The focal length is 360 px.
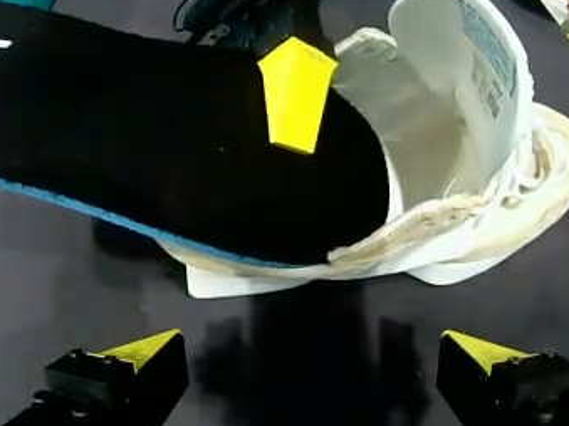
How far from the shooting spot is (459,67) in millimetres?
127

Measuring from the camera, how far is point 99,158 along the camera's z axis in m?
0.09

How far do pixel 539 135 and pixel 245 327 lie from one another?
8.10 inches

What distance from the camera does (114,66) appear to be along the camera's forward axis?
89mm

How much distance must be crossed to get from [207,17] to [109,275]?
6.98 inches

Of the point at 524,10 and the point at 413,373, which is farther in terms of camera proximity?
the point at 524,10

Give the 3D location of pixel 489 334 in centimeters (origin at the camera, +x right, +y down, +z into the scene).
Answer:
(13.2, 8.1, 19.5)

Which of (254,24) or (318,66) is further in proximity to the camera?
(254,24)

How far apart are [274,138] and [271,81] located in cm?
2.3

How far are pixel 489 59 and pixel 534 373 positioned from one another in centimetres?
10.3

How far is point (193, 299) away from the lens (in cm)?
21.6

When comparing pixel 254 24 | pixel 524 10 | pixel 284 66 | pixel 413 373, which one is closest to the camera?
pixel 284 66

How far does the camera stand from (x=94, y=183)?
84 millimetres

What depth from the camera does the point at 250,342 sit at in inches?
8.09

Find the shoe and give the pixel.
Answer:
(485,128)

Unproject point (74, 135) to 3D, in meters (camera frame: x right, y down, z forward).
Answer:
(-0.056, -0.020, 0.081)

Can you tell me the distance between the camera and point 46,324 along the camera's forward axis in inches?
8.40

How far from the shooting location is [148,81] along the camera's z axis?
9.6 centimetres
